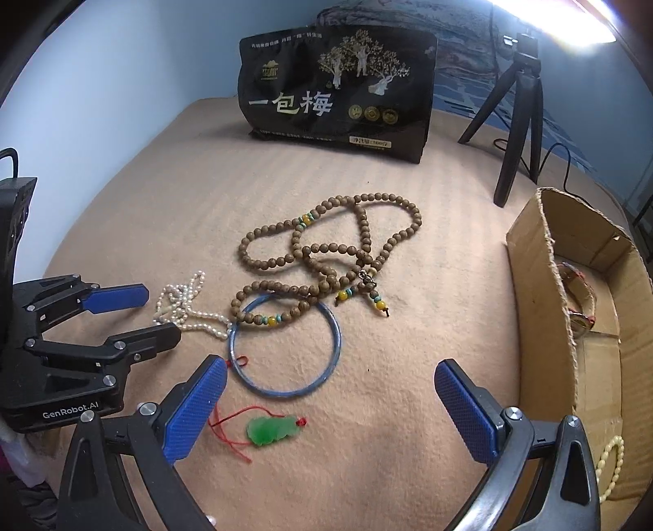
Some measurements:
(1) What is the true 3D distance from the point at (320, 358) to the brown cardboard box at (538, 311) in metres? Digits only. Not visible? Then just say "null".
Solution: 0.139
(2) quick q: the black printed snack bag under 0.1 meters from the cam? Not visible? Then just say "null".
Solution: Nope
